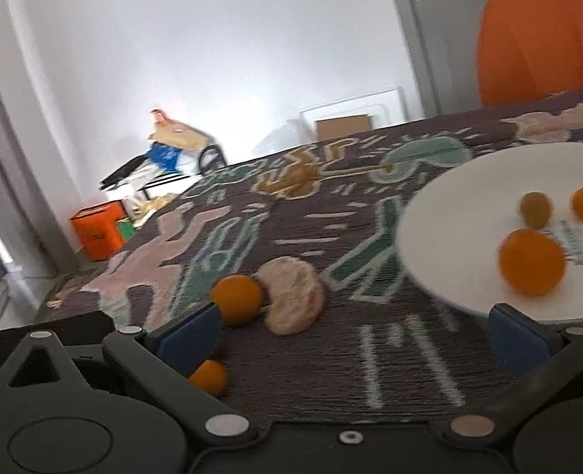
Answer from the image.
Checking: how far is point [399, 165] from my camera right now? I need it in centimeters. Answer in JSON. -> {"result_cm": 45.3}
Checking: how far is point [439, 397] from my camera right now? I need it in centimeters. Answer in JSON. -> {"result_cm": 19.5}
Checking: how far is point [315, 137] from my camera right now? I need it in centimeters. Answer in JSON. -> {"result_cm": 185.3}
